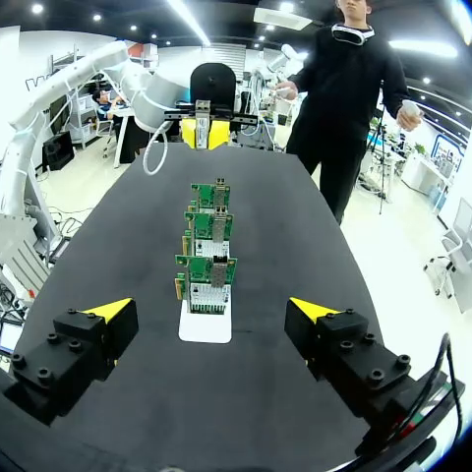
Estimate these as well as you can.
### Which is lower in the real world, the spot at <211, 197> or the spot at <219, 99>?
the spot at <211, 197>

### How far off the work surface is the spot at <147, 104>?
25.3 centimeters

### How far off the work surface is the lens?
31.2 centimeters

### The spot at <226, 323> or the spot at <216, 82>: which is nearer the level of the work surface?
the spot at <226, 323>

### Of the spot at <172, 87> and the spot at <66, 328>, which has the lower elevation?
the spot at <66, 328>

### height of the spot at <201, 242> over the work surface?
9.9 centimeters

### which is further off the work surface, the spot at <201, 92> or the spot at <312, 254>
the spot at <201, 92>

